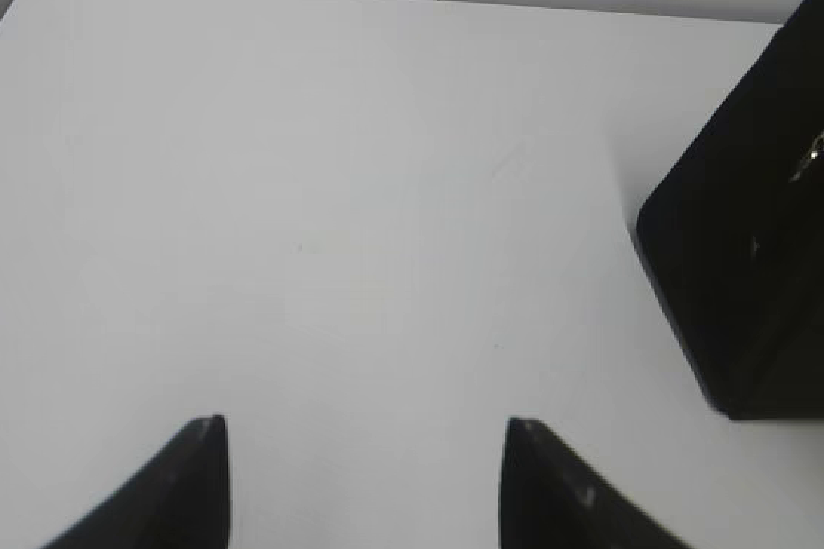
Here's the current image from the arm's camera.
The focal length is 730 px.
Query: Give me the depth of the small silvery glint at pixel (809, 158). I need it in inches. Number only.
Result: 12.7
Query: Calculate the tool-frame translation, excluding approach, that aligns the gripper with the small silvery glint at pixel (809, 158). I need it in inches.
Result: right: 7.8 / up: 0.2
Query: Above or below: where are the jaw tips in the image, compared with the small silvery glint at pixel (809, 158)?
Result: below
